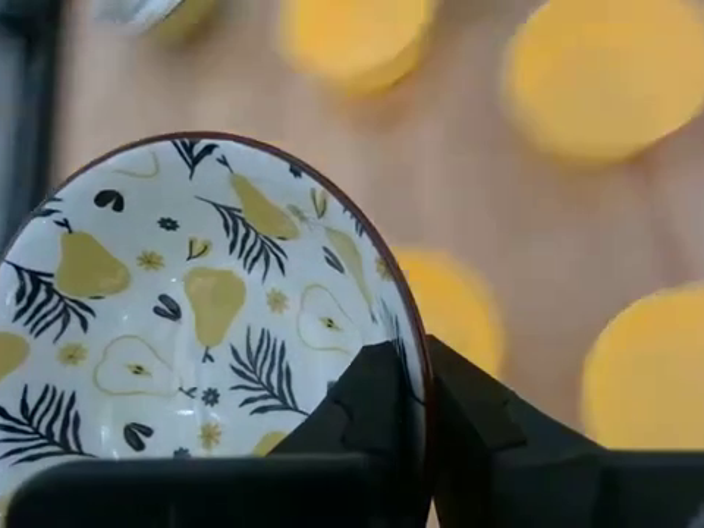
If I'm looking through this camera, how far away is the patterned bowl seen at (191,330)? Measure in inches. 6.2
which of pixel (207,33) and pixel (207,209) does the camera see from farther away pixel (207,33)
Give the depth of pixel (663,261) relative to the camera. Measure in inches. 11.5
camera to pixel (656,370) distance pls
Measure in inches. 10.7
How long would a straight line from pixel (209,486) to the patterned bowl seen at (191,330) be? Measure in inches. 5.1
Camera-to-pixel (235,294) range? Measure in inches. 6.0
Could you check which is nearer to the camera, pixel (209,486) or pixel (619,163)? pixel (209,486)
